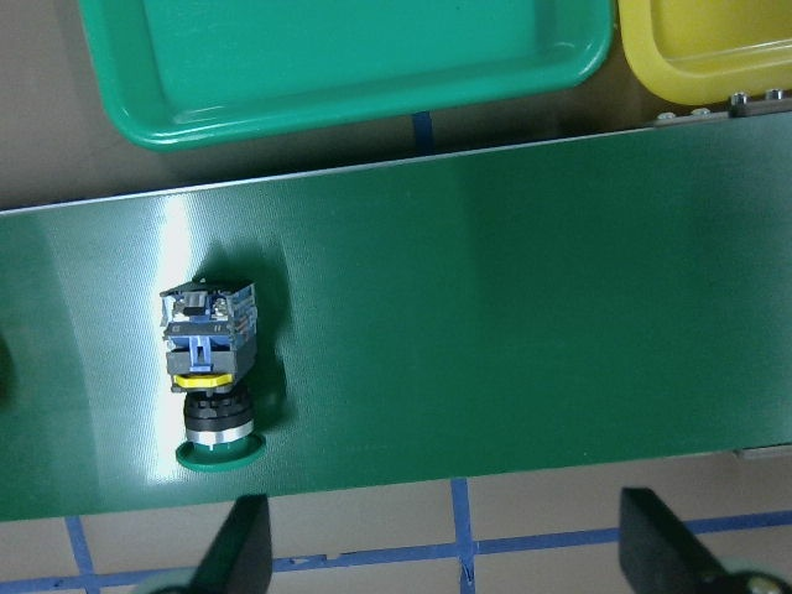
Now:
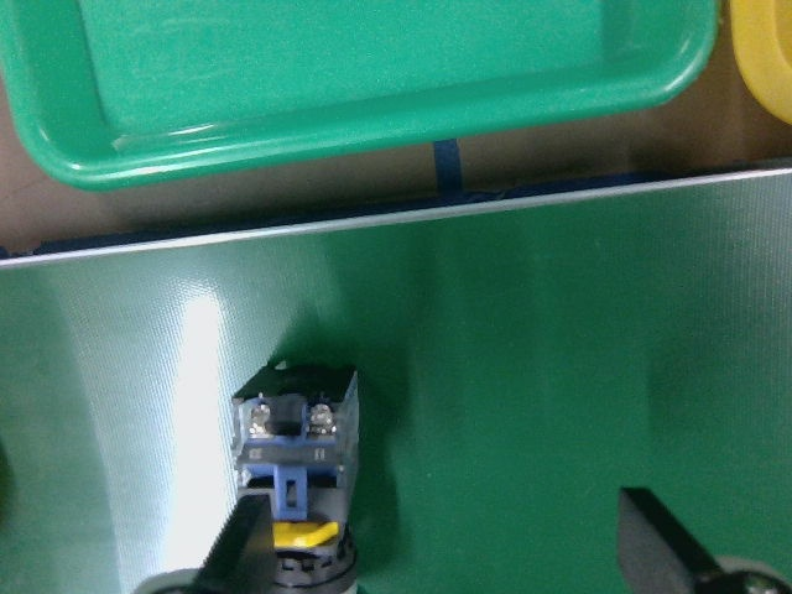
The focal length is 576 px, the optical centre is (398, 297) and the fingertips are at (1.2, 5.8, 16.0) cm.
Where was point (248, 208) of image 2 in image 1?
[270, 164]
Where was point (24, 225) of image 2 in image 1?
[99, 180]
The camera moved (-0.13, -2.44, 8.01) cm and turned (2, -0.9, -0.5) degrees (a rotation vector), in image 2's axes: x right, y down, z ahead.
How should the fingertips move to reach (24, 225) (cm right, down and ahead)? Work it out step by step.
Same point in image 1: (99, 180)
Lens distortion: small
With the camera's turn undone = (99, 180) rotated by (-2, 0.9, 0.5) degrees = (113, 199)
Shift in x = 113 - 24 = 89 px
Pixels from centre = 113 - 398 = -285 px
Depth = (focal length × move right - pixels from centre × move ahead) / shift = (576 × (-0.13) - (-285) × 8.01) / 89 = (-74.88 - (-2282.85)) / 89 = 2207.97 / 89 = 24.8 cm
Right of the camera = (x - centre x) × depth / focal length = (24 - 398) × 24.8 / 576 = -16.1 cm
Down from the camera = (y - centre y) × depth / focal length = (225 - 297) × 24.8 / 576 = -3.1 cm
From the fingertips = (right, down, depth) - fingertips = (-16.1, -3.1, 24.8) - (1.2, 5.8, 16.0) = (-17.3, -8.9, 8.8) cm
Between the fingers? no
